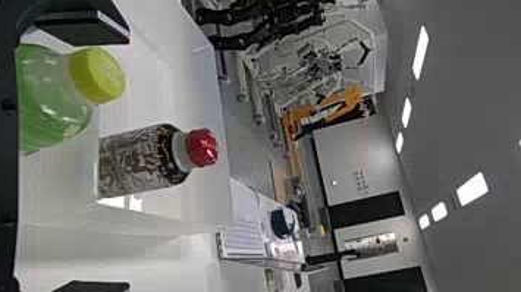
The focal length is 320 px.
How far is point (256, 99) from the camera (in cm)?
439.5
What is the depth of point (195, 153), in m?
0.306
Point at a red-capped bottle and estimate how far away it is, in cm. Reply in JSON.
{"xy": [151, 156], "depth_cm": 29.6}
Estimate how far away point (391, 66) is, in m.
7.533
